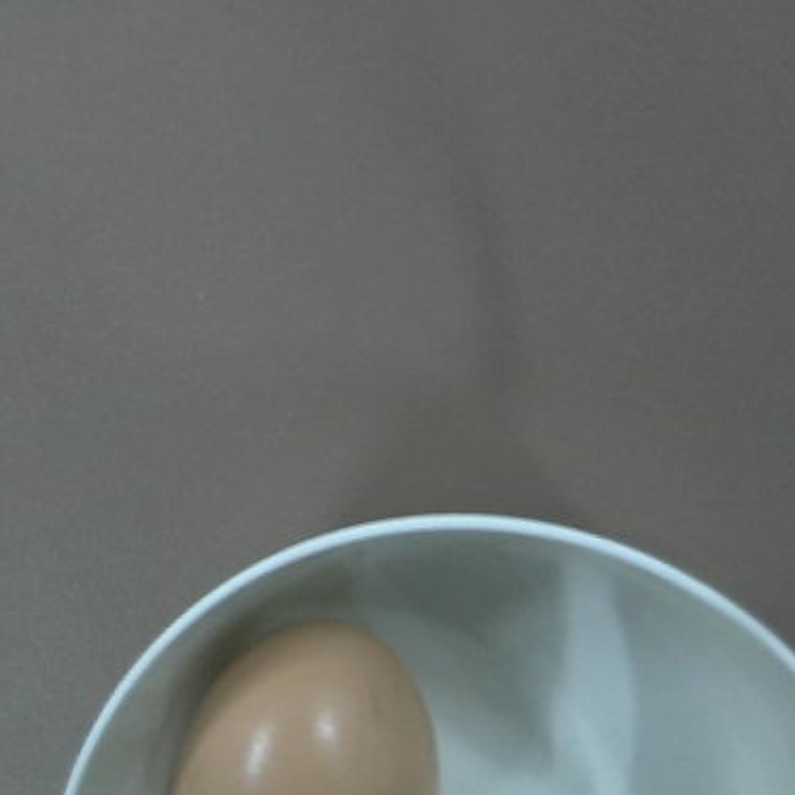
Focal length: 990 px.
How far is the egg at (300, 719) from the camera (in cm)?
16.1
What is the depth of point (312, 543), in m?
0.137
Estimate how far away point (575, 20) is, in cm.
17.3
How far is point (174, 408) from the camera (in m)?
0.184
